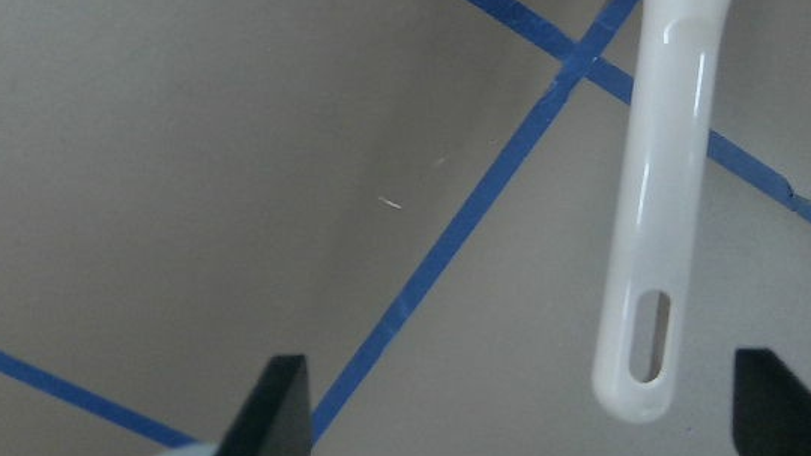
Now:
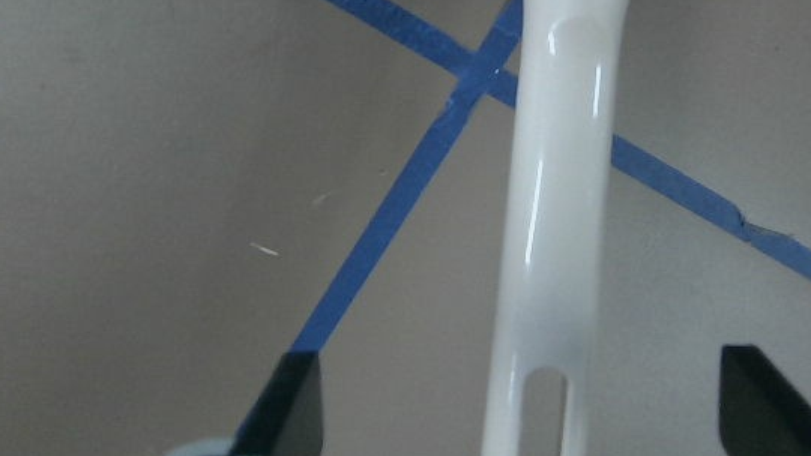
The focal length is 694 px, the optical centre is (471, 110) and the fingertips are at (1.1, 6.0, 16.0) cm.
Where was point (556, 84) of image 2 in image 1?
[670, 72]
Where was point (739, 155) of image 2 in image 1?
[792, 136]
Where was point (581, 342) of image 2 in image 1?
[683, 271]
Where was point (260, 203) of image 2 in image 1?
[389, 163]
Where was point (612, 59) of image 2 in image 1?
[714, 52]
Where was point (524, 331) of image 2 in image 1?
[638, 261]
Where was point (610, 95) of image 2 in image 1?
[711, 82]
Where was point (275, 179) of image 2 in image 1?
[403, 143]
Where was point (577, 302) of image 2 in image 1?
[679, 241]
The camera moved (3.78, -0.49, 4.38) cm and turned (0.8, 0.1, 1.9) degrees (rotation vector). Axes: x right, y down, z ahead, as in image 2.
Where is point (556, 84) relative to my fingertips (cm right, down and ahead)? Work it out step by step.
In image 1: (670, 72)
Lens distortion: small
With the camera's turn undone = (670, 72) rotated by (-0.8, -0.1, -1.9) degrees = (667, 75)
Shift in x = 667 - 556 = 111 px
Pixels from centre = 667 - 471 = 196 px
Depth = (focal length * move right - pixels from centre * move ahead) / shift = (694 * 3.78 - 196 * 4.38) / 111 = (2623.32 - 858.48) / 111 = 1764.84 / 111 = 15.9 cm
Right of the camera = (x - centre x) * depth / focal length = (556 - 471) * 15.9 / 694 = 1.9 cm
Down from the camera = (y - centre y) * depth / focal length = (84 - 110) * 15.9 / 694 = -0.6 cm
Offset = (right, down, depth) - fingertips = (1.9, -0.6, 15.9) - (1.1, 6.0, 16.0) = (0.8, -6.6, -0.1) cm
Would the fingertips close on that exact spot? no
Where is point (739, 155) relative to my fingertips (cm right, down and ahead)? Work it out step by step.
In image 1: (792, 136)
Lens distortion: small
With the camera's turn undone = (792, 136) rotated by (-0.8, -0.1, -1.9) degrees = (792, 135)
Shift in x = 792 - 739 = 53 px
Pixels from centre = 792 - 471 = 321 px
Depth = (focal length * move right - pixels from centre * move ahead) / shift = (694 * 3.78 - 321 * 4.38) / 53 = (2623.32 - 1405.98) / 53 = 1217.34 / 53 = 23.0 cm
Right of the camera = (x - centre x) * depth / focal length = (739 - 471) * 23.0 / 694 = 8.9 cm
Down from the camera = (y - centre y) * depth / focal length = (155 - 110) * 23.0 / 694 = 1.5 cm
Offset = (right, down, depth) - fingertips = (8.9, 1.5, 23.0) - (1.1, 6.0, 16.0) = (7.8, -4.5, 7.0) cm
Would the fingertips close on that exact spot? no
